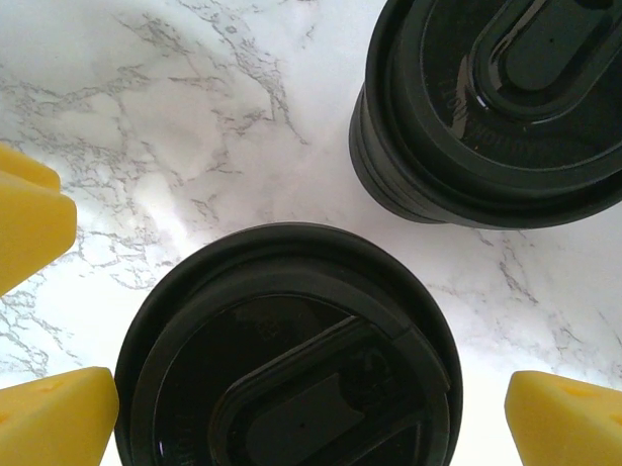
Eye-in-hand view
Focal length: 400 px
What's the depth of the spot at pixel (540, 432) in this frame, in centimeters?
=> 8.1
Answer this for the image: the spot at pixel (314, 286) closer to the camera than the spot at pixel (89, 364)?
=> yes
As seen in the photo, which lies farther from the camera: the spot at pixel (308, 372) or the spot at pixel (120, 50)?
=> spot at pixel (120, 50)
Estimate depth: the spot at pixel (586, 228). Use centimeters.
=> 21.2
